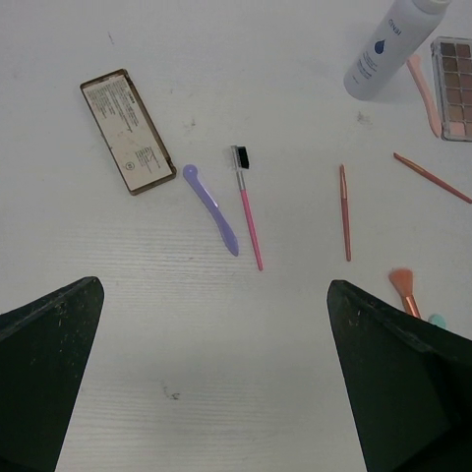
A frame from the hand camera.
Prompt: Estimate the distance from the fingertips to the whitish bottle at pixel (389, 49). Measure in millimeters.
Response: 328 mm.

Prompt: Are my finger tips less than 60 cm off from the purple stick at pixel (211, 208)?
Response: Yes.

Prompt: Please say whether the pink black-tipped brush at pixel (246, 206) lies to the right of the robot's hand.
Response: Yes.

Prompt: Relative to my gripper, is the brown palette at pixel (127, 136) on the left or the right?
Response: Left.

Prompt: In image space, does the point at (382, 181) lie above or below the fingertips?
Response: Above.

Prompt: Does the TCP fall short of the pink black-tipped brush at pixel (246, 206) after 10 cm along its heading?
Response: Yes.

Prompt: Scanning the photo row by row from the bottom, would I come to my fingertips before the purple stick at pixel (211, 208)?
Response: Yes.

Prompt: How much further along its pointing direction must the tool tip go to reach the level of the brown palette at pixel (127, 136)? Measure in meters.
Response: 0.245 m.

